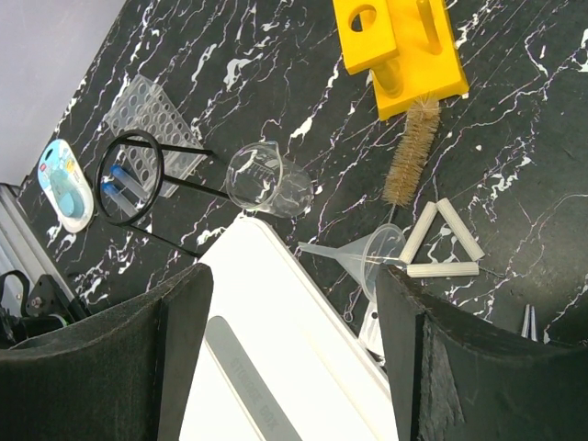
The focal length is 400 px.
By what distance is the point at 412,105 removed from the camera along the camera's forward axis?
333mm

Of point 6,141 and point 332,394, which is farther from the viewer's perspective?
point 6,141

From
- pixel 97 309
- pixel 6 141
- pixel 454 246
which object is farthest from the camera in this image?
pixel 6 141

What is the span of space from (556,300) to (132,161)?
488mm

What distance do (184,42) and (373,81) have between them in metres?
0.277

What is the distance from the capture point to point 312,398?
1.127ft

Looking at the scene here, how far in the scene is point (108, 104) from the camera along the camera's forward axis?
1.873ft

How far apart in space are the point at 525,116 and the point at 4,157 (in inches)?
29.09

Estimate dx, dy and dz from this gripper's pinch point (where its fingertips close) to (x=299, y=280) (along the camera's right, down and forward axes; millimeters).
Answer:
(6, 37, 220)

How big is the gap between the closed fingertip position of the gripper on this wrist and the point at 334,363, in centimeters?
22.1

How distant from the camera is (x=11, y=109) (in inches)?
24.47

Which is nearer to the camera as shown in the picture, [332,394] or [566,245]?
[566,245]

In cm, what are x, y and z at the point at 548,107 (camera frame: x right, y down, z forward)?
(19.9, -8.9, 30.0)

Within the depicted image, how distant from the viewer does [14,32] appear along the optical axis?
1.858ft

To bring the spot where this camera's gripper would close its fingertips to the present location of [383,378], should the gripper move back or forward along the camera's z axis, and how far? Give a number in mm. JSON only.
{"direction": "forward", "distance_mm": 173}

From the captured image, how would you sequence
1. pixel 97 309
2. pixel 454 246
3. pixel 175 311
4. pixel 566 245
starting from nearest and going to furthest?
pixel 175 311, pixel 566 245, pixel 454 246, pixel 97 309

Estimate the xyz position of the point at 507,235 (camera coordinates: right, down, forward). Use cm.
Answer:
(16.6, 1.2, 30.1)

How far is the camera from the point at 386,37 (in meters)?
0.277

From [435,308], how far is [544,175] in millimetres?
261

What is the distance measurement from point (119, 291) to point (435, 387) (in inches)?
19.33

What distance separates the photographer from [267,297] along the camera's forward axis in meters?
0.383

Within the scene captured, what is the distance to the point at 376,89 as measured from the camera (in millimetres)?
358

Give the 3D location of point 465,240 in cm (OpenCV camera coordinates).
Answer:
(13.4, 1.5, 30.5)

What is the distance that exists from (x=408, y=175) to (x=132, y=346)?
0.283 metres

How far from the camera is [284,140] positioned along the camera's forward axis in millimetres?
415

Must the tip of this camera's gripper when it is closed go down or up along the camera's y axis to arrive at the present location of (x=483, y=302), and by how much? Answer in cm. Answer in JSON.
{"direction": "down", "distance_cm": 4.5}
